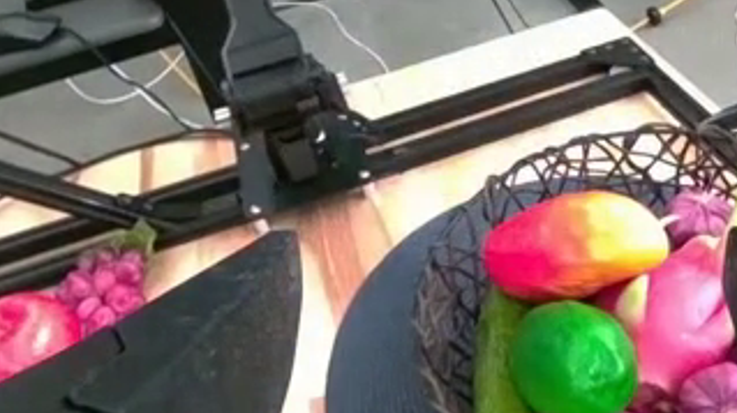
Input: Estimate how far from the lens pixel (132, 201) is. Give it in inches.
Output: Roughly 28.2 in.
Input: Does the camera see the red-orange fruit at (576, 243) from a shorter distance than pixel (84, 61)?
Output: Yes.
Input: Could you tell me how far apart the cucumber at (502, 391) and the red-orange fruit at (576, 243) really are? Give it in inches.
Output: Roughly 3.8 in.
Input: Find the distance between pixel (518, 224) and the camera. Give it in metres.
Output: Roughly 0.467 m.
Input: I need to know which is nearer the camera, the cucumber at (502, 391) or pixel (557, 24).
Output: The cucumber at (502, 391).
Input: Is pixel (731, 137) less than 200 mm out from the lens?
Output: No.
